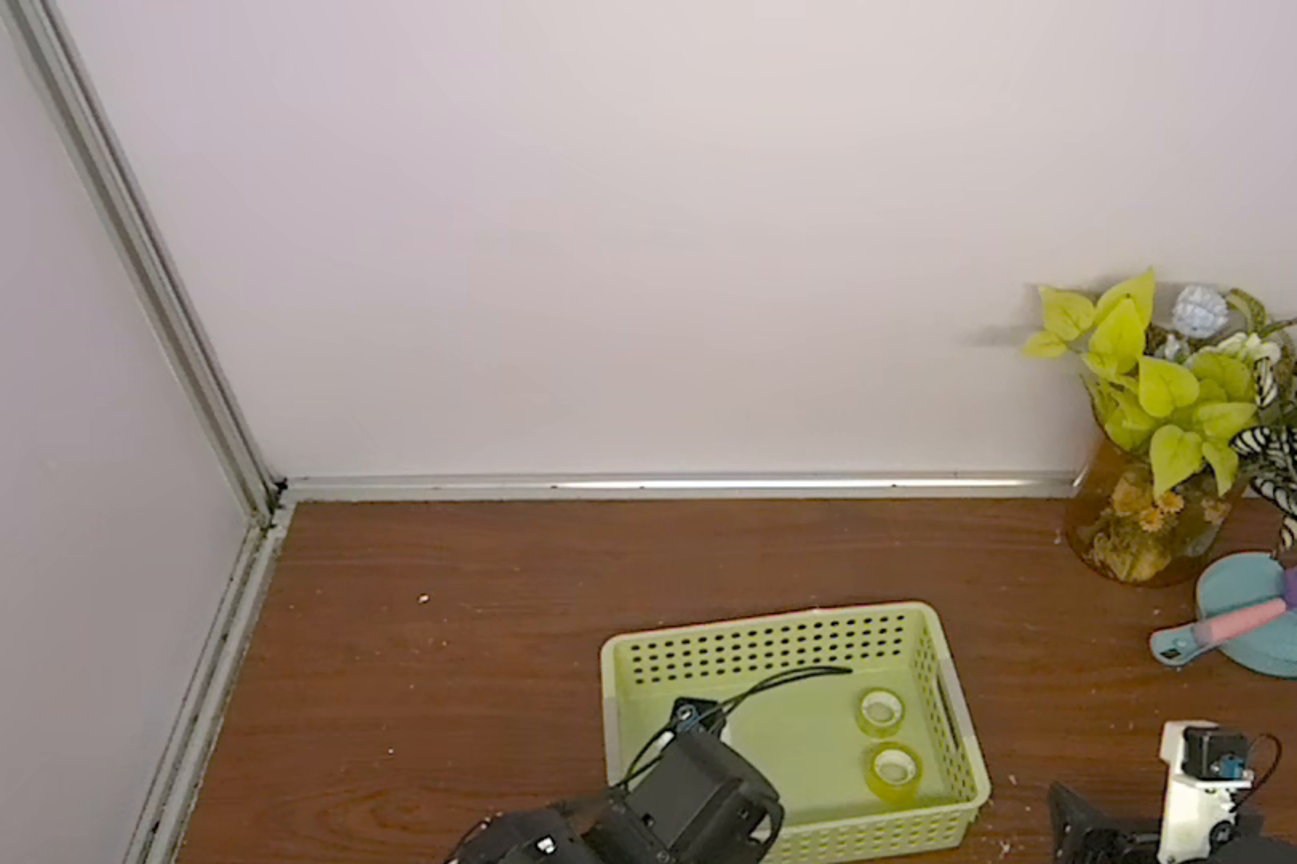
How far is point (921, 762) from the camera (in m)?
1.01
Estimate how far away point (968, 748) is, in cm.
93.4
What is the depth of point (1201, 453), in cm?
92.9
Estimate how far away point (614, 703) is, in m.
0.97
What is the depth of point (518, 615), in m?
1.13
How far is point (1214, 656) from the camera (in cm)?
107.7
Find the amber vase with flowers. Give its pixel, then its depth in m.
(1136, 530), 1.104 m
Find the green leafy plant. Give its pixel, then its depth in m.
(1296, 436), 0.913 m
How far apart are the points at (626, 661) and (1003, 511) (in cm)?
44.5
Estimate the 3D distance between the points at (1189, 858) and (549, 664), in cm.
60.3
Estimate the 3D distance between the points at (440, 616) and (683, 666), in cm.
26.2
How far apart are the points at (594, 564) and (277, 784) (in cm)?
36.5
